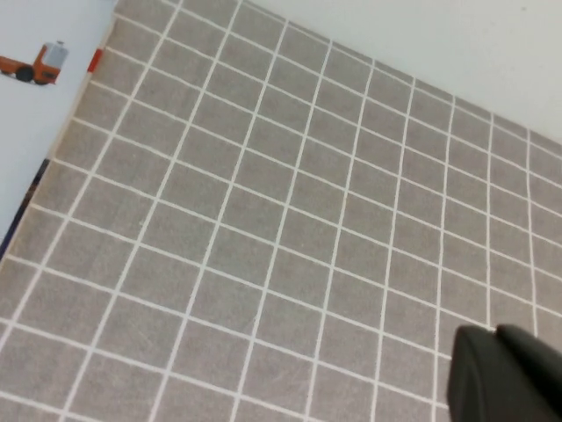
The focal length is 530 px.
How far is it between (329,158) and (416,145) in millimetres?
99

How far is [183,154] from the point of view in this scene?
41.3 centimetres

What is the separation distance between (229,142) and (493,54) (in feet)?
0.893

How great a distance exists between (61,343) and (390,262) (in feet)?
0.827

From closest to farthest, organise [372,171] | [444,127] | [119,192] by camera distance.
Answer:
[119,192] < [372,171] < [444,127]

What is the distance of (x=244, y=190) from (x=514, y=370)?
0.336 meters

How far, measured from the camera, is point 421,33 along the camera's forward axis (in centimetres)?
50.5

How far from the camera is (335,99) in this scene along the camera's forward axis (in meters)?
0.497

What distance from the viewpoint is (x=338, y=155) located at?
470mm

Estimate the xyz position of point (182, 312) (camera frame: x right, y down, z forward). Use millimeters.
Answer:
(-65, 60, 356)

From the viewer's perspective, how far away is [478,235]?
19.08 inches

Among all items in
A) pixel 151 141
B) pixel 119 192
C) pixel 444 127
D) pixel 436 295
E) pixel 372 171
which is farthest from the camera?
pixel 444 127

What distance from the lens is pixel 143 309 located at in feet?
1.141

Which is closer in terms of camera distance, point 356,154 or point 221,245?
point 221,245

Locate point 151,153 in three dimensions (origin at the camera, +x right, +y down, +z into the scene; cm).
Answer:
(-9.7, -5.2, 40.4)

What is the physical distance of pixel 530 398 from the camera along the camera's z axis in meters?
0.085

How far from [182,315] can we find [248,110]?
0.191 meters

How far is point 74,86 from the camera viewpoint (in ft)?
1.325

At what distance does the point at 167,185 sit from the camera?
39.6 cm

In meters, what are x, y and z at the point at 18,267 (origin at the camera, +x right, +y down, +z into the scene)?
(-0.162, 0.028, 0.333)

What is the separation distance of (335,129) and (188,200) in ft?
0.527

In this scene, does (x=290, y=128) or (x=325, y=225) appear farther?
(x=290, y=128)

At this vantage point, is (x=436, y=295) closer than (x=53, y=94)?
No
